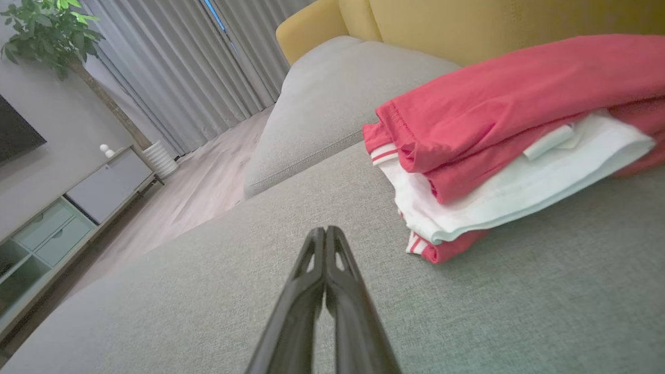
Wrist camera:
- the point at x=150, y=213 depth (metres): 2.23
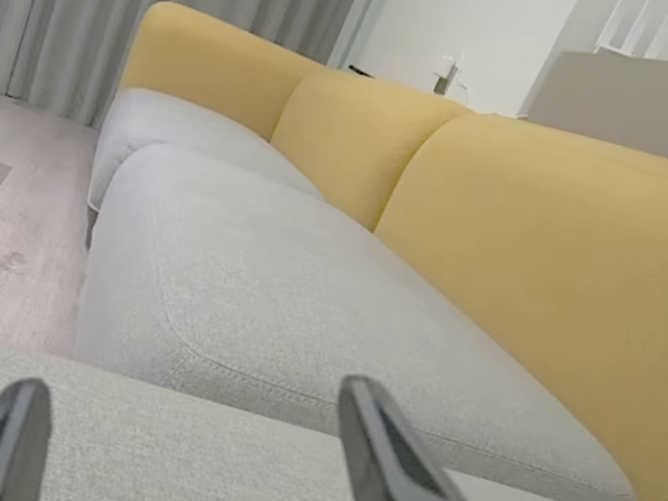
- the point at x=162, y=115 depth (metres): 2.10
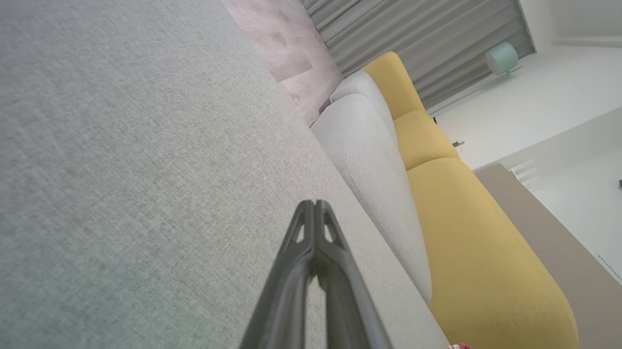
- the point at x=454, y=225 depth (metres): 1.08
